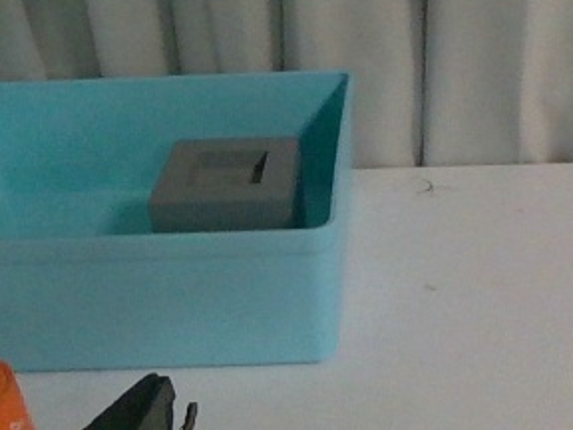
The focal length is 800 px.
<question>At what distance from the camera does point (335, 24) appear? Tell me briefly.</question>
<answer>In this image, the depth of point (335, 24) is roughly 62.2 cm.</answer>
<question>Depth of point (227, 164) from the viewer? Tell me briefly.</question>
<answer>The camera is separated from point (227, 164) by 55.1 cm.</answer>
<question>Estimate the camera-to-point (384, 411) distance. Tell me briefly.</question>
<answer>From where the picture was taken, point (384, 411) is about 45.5 cm away.</answer>
